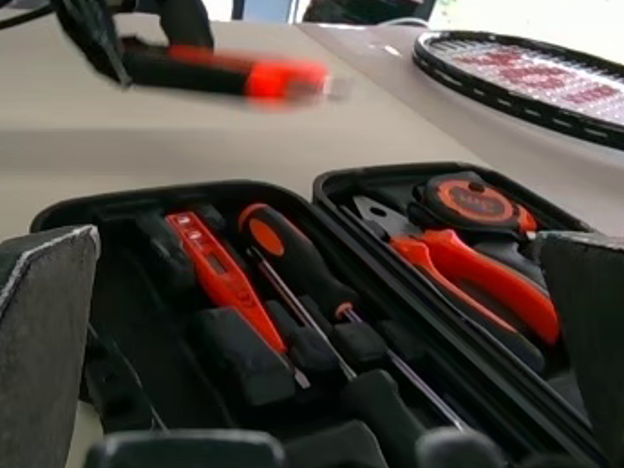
* **camera range gap the point at (x=525, y=140) over the point at (x=228, y=206):** 21.0 cm
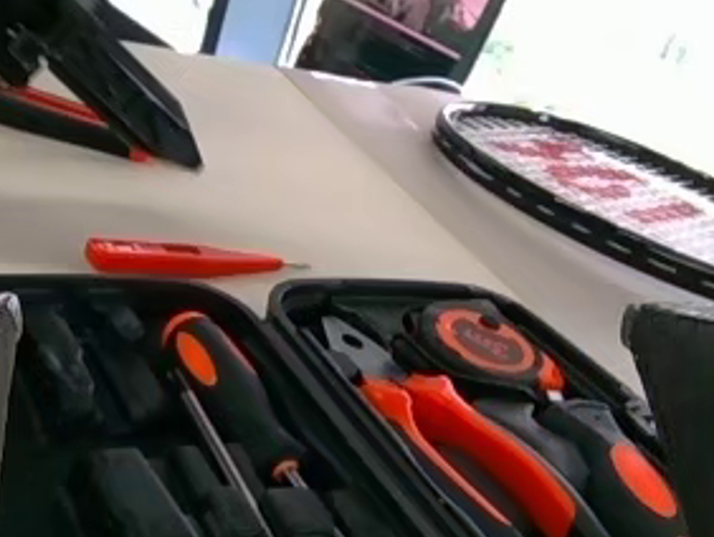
* **camera range gap the point at (x=530, y=300) over the point at (x=1, y=18):** 11.2 cm
